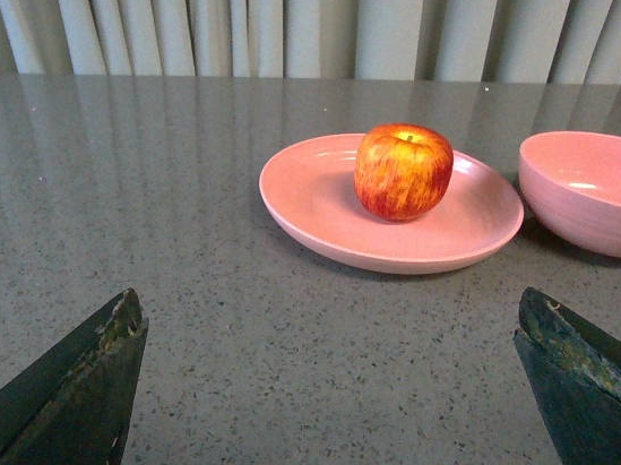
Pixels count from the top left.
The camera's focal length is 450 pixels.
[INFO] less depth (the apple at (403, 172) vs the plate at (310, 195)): apple
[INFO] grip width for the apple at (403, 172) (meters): 0.065
